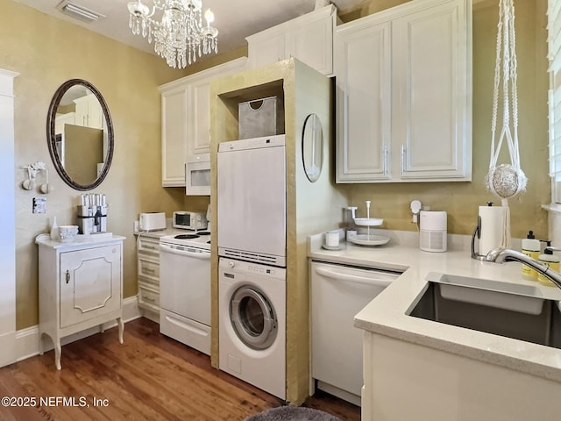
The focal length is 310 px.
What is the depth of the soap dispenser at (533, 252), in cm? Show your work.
Edges: (531, 230), (531, 279)
True span ≈ 22.5 cm
Span in pixels = 279 − 230 = 49 px
Distance = focal length × true span / span in pixels = 310 × 22.5 / 49 = 142.3 cm
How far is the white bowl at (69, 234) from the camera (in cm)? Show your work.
Edges: (59, 232), (78, 232)
True span ≈ 16.0 cm
Span in pixels = 78 − 59 = 19 px
Distance = focal length × true span / span in pixels = 310 × 16.0 / 19 = 261.1 cm
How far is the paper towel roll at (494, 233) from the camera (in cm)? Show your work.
Edges: (485, 205), (485, 255)
True span ≈ 27.9 cm
Span in pixels = 255 − 205 = 50 px
Distance = focal length × true span / span in pixels = 310 × 27.9 / 50 = 173.0 cm
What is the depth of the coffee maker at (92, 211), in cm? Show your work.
Edges: (92, 193), (92, 233)
True span ≈ 37.5 cm
Span in pixels = 233 − 193 = 40 px
Distance = focal length × true span / span in pixels = 310 × 37.5 / 40 = 290.6 cm
